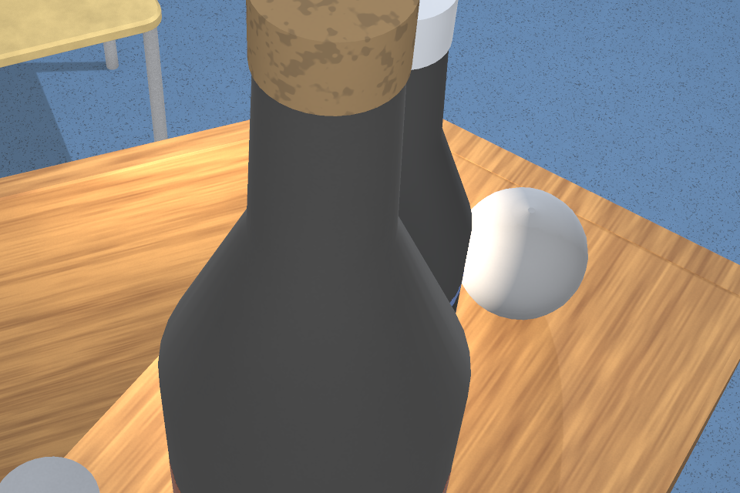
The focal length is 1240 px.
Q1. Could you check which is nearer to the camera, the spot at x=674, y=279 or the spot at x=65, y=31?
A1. spot at x=674, y=279

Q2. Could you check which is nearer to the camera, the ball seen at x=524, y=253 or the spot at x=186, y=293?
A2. spot at x=186, y=293

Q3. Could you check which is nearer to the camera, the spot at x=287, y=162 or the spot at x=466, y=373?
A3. spot at x=287, y=162

